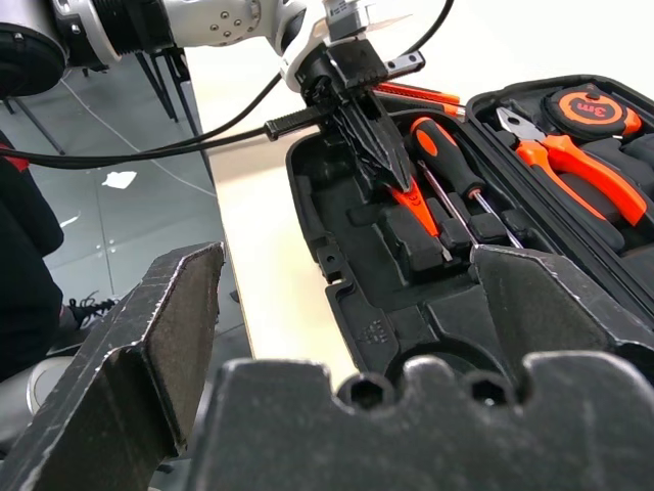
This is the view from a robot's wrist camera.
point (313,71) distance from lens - 0.26 m.
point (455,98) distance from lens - 0.36 m.
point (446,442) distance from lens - 0.04 m.
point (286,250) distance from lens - 0.27 m.
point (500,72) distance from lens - 0.40 m.
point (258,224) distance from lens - 0.29 m.
